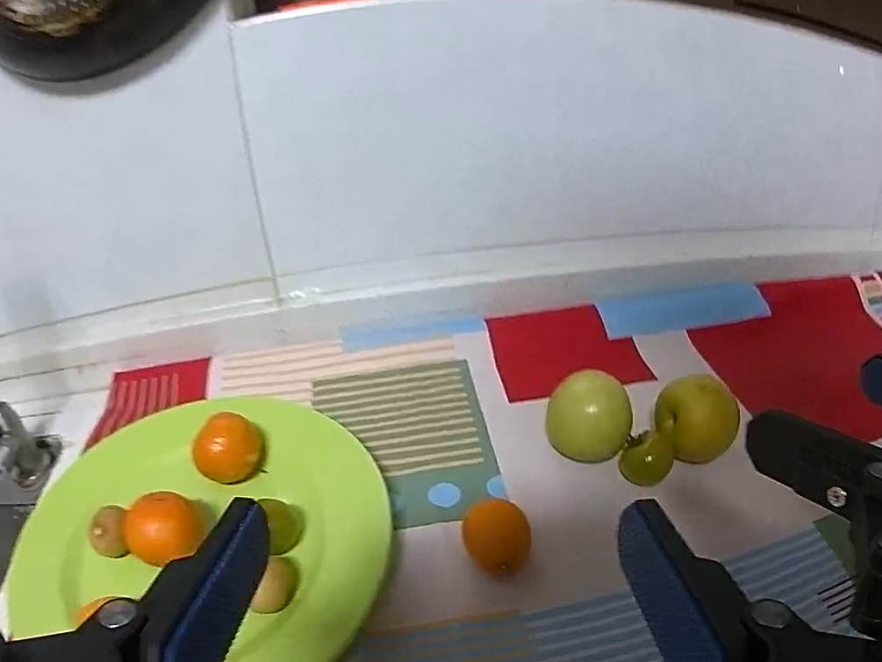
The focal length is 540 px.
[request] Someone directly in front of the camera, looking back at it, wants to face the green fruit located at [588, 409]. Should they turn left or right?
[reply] Left
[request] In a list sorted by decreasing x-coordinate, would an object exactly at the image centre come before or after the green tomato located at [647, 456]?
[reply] After
